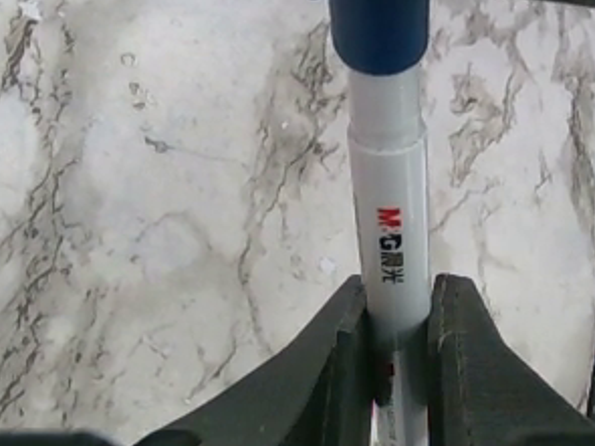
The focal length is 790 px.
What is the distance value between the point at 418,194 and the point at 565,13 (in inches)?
16.61

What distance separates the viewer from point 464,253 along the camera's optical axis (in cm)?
37.8

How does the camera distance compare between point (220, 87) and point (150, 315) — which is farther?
point (220, 87)

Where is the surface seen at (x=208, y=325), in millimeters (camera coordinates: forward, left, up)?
(307, 32, -38)

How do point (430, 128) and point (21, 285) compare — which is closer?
point (21, 285)

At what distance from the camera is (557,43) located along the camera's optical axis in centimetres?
46.0

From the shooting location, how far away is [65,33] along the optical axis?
1.023 feet

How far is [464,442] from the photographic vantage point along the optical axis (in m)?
0.07

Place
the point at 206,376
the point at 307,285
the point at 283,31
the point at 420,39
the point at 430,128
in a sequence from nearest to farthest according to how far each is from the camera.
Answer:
the point at 420,39 → the point at 206,376 → the point at 307,285 → the point at 283,31 → the point at 430,128

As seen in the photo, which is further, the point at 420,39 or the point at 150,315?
the point at 150,315

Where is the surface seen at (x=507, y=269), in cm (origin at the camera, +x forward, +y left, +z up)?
(38.9, -10.5, -2.4)

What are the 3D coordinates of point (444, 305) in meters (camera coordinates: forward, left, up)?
(0.123, -0.023, -0.013)

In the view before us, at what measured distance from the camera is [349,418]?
4.12 inches

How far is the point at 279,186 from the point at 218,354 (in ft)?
0.24

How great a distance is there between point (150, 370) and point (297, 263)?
0.07 metres

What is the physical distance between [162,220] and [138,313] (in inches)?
1.42

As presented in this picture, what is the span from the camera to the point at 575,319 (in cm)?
40.3

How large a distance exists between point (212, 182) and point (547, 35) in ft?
0.81

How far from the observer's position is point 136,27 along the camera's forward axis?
1.072ft

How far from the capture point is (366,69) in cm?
8.6

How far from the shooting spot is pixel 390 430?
133 mm

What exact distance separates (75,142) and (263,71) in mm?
88

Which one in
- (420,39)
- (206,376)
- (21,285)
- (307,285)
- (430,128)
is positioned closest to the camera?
(420,39)
